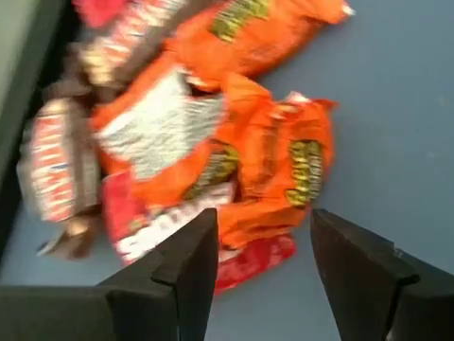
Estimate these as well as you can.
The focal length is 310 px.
The orange candy wrapper at (247, 33): lateral and vertical shift needed to align the TCP? Measure in inches. A rough figure will do. Use signs: + is left and up. -> (+0, +3)
Ignoring left-right and up-down, how far ahead of the fingers along the approach axis is the orange candy wrapper at (247, 33)? Measure in inches. A rough figure will do. -> 2
